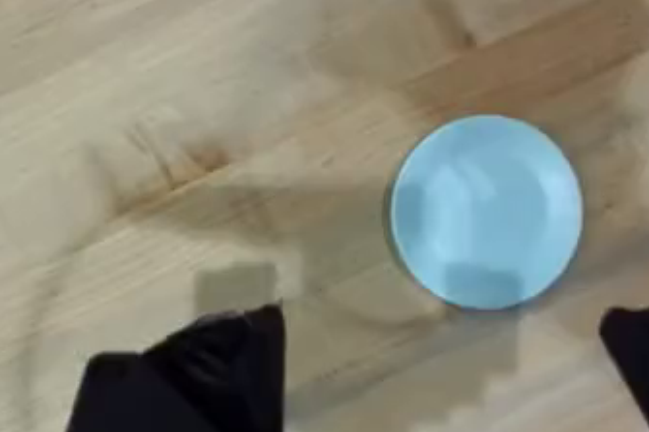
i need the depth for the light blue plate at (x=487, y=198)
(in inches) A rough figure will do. Close to 17 in.
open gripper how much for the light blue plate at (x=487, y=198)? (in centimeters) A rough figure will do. Just about 12 cm.
